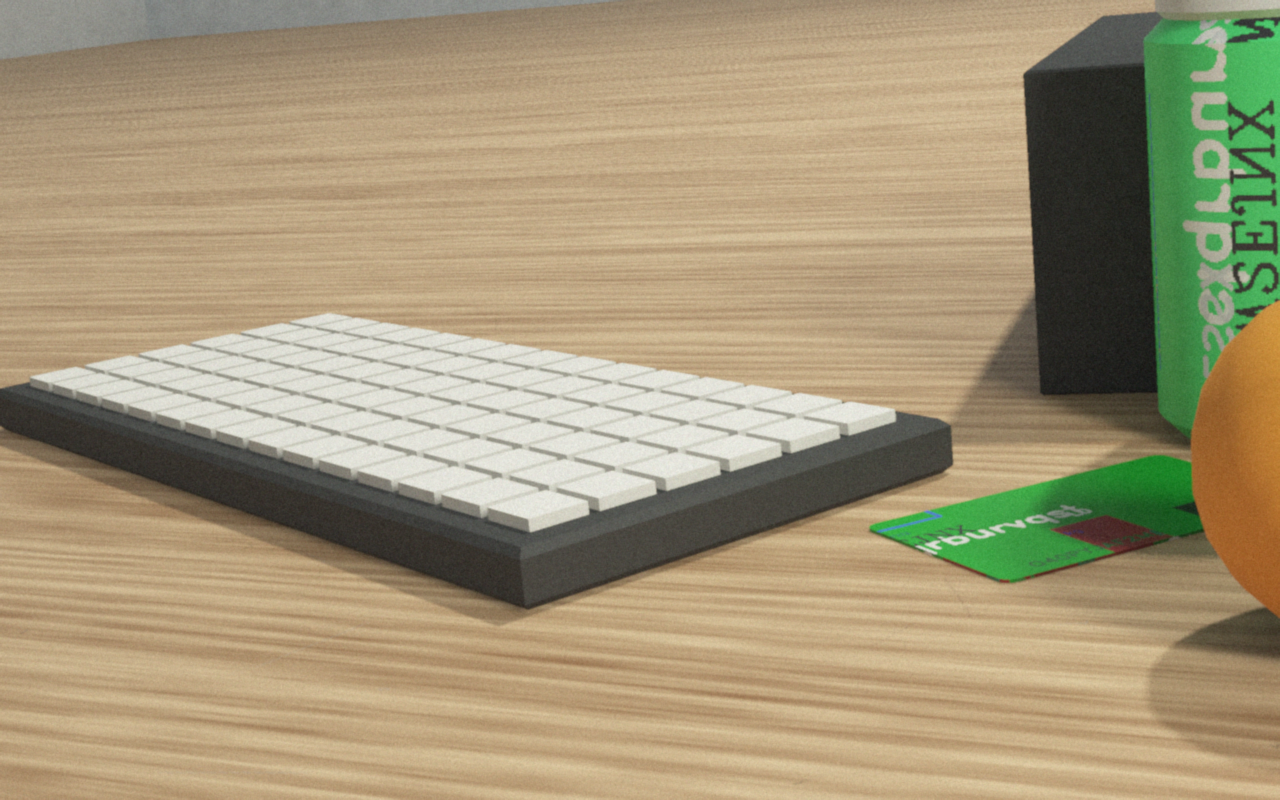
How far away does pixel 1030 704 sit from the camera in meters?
0.358

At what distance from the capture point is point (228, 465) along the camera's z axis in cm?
53.6

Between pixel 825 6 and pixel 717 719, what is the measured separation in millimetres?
2904

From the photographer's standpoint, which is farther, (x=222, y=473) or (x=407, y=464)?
(x=222, y=473)

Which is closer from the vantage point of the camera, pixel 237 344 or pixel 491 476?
pixel 491 476

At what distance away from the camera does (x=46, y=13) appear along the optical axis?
4.715 metres

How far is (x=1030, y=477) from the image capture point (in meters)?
0.498

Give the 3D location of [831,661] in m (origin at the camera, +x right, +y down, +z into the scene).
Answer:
(0.036, 0.049, 0.388)

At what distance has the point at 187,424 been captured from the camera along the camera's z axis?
57.2cm

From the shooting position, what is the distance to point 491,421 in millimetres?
537

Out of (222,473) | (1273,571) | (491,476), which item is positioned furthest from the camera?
(222,473)

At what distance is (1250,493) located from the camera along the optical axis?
1.151 ft

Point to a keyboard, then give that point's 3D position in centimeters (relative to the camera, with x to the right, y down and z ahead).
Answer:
[475, 448], at (-4.1, 1.2, 50.9)

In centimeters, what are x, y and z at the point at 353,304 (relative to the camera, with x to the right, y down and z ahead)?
(-11.8, -3.9, 84.6)

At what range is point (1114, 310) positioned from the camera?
22.27 inches

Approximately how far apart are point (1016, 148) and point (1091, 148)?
60.5cm

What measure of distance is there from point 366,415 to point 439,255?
0.408 m

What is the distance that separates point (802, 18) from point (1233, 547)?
2576 mm
